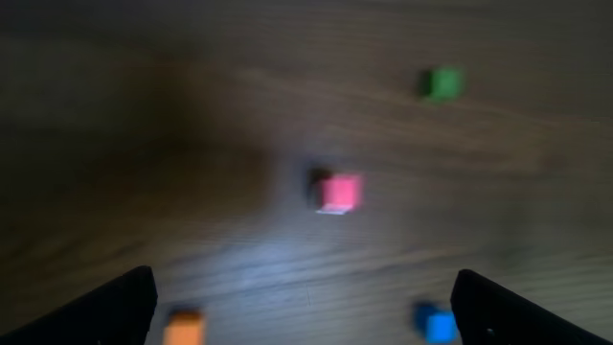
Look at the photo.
Imagine a barrier running down the right edge of the frame. Which would be nearer to it sideways, the pink cube near (340, 192) or the green cube near (442, 83)?
Answer:
The green cube.
If the green cube near (442, 83) shifted slightly left in the frame, would the horizontal distance between the green cube near (442, 83) and the pink cube near (340, 192) shrink?
Answer:
Yes.
